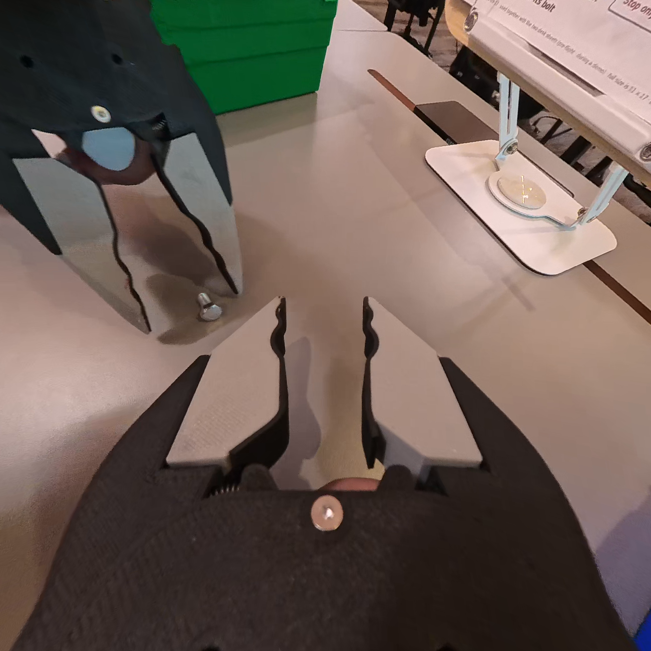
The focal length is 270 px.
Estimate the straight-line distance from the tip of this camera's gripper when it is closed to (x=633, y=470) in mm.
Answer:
264

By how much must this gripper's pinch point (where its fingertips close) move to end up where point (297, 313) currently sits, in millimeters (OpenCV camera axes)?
(-22, 5, 68)

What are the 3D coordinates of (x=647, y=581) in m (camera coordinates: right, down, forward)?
(0.199, 0.158, 0.169)

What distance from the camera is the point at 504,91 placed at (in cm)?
29.1

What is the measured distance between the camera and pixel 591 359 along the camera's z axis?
9.69 inches

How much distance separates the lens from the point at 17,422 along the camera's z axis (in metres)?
0.156

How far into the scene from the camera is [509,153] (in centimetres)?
36.9

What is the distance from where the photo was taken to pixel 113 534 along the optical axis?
50mm

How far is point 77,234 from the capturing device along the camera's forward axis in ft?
0.441

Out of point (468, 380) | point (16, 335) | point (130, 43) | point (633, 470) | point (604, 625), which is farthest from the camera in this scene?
point (633, 470)

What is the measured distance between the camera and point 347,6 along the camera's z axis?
0.613 metres

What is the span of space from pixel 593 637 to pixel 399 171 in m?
0.386

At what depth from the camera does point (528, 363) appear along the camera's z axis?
233 millimetres

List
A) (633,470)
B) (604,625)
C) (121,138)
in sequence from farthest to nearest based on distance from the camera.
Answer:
(633,470) > (121,138) > (604,625)

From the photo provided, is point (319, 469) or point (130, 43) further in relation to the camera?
point (319, 469)

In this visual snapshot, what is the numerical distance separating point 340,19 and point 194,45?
50.2 centimetres

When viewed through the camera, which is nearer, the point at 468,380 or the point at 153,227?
the point at 468,380

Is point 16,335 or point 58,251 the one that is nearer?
point 58,251

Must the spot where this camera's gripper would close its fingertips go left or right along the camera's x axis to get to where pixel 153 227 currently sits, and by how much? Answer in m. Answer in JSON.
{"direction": "left", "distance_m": 0.149}

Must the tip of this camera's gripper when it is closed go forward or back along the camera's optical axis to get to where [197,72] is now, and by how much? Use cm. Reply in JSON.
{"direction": "forward", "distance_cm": 12.7}

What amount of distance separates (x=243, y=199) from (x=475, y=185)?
0.940 feet

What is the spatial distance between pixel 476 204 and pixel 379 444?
0.351 meters

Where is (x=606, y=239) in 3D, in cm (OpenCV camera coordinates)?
(34.4, -10.6, 33.5)

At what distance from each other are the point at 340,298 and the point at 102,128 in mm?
172

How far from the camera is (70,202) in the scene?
0.128 metres

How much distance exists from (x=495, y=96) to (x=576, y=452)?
2564 millimetres

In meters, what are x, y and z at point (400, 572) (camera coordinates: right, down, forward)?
(0.012, 0.039, 0.043)
